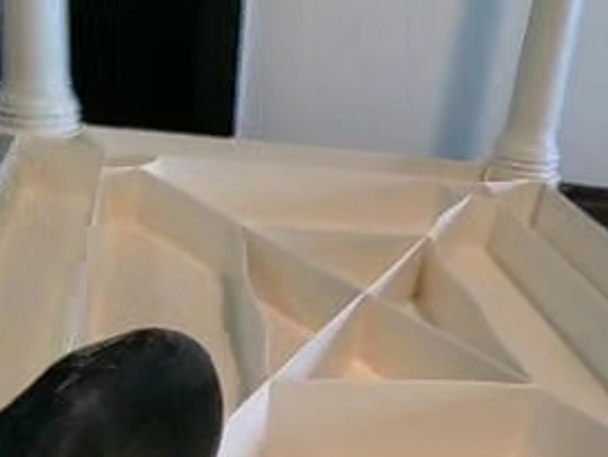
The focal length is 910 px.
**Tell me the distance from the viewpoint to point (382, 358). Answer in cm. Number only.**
38.3

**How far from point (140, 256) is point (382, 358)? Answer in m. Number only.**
0.154

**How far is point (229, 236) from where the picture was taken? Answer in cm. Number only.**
47.2

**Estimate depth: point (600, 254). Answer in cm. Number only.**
52.2

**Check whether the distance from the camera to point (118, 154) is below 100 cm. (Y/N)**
Y.

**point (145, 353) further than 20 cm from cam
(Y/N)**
N.

